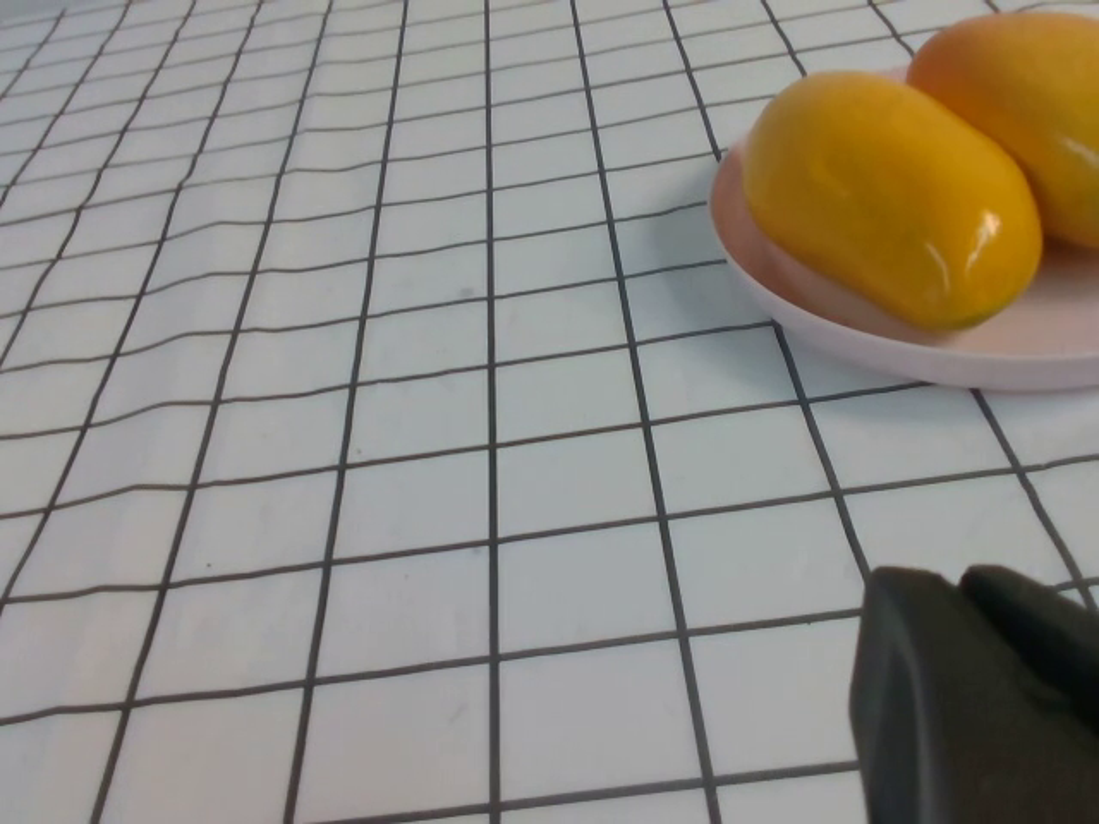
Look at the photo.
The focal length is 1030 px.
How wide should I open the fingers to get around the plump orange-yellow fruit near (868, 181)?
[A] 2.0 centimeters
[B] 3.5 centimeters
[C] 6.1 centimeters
[C]
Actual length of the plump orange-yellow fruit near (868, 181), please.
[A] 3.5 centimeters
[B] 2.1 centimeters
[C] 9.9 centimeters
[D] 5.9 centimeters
[C]
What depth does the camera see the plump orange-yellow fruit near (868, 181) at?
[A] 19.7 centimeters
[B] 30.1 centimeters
[B]
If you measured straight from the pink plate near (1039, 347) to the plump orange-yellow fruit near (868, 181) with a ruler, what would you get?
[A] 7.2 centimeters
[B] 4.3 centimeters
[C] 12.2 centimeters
[A]
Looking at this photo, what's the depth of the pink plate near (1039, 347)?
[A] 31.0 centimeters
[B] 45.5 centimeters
[A]
